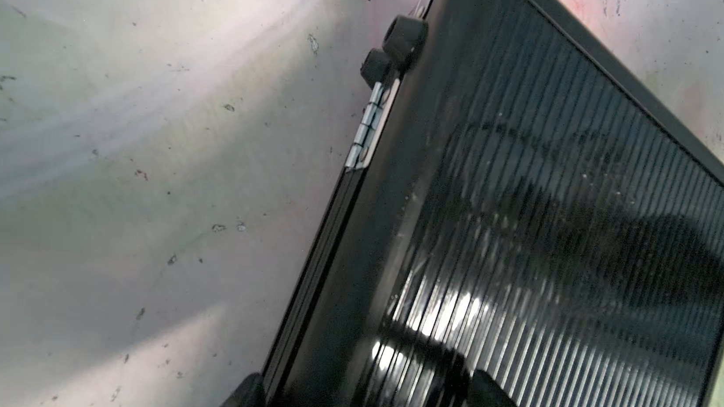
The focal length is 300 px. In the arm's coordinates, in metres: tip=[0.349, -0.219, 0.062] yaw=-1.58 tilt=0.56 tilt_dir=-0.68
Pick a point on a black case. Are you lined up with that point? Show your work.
Black case: at (569, 176)
Going straight down, the gripper lands at: (370, 364)
Error right in the image ≈ 0.073 m
Error up in the image ≈ 0.057 m
Image right, in the arm's axes = (cos(yaw), sin(yaw)) = (cos(-1.58), sin(-1.58)) = (-0.009, -1.000)
Image up, in the arm's axes = (-sin(yaw), cos(yaw)) = (1.000, -0.009)
Move = error right * image right + error up * image up = 0.073 * (-0.009, -1.000) + 0.057 * (1.000, -0.009) = (0.056, -0.074) m
New position = tip + move = (0.349, -0.219) + (0.056, -0.074) = (0.405, -0.293) m
Length of the move = sqrt(0.056^2 + (-0.074)^2) = 0.093 m
Lined up (within 0.02 m)? 0.093 >= 0.02, so no
